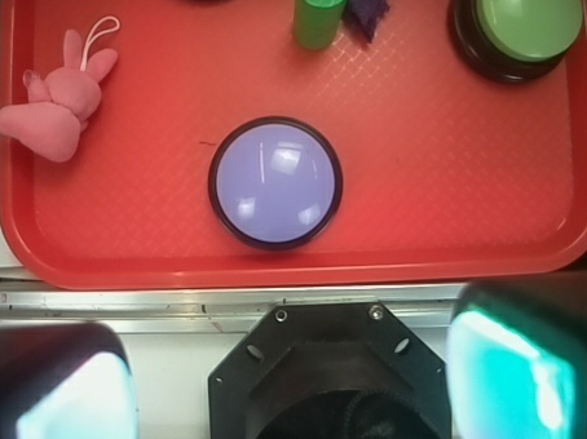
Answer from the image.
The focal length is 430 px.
Q: How far does the camera sit from the red tray at (x=445, y=203) in millimeters? No need to be exact.
A: Estimated at 293 mm.
Q: In this picture, how far from the camera is the blue-topped button at (x=274, y=181) in millimeters? No need to be exact.
A: Around 260 mm.
Q: Where along the depth axis is the green button at (x=524, y=10), counting from the camera in millimeters? No need to be exact.
A: About 255 mm from the camera.
Q: is the pink plush bunny at (x=60, y=109) more distant from the lens than the small green cylinder at (x=321, y=3)
A: yes
Q: How far is the point at (x=189, y=257) from where the picture was taken in millimeters? No need to be exact.
A: About 292 mm.
Q: The point at (x=559, y=149) is how far from the camera in millimeters? No need to be exact.
A: Its depth is about 293 mm.
